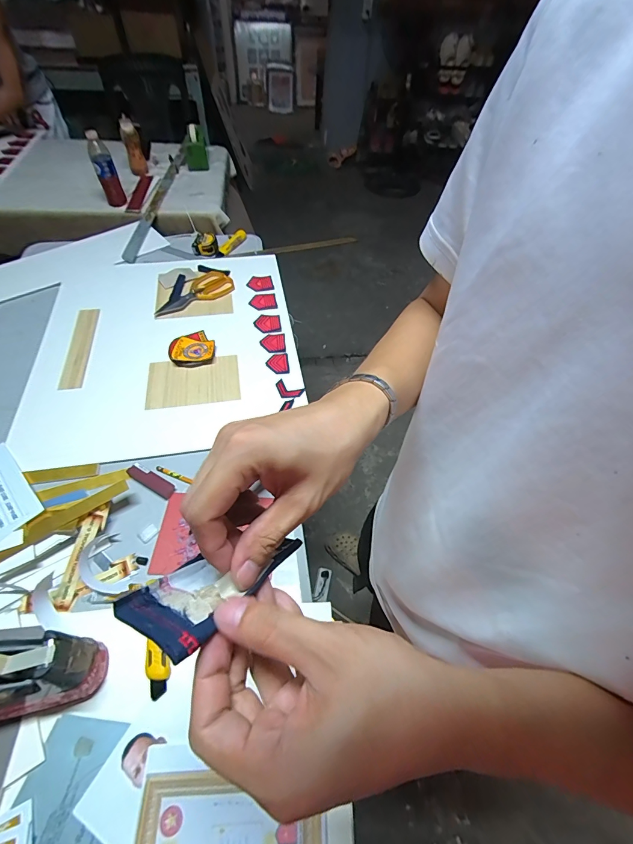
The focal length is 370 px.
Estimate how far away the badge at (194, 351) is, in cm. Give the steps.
Edges: (168, 349), (215, 349)
True span ≈ 10.9 cm
Span in the image = 215 − 168 = 47 px
Distance from the camera = focal length × true span ÷ span in the image = 370 × 10.9 ÷ 47 = 85.8 cm
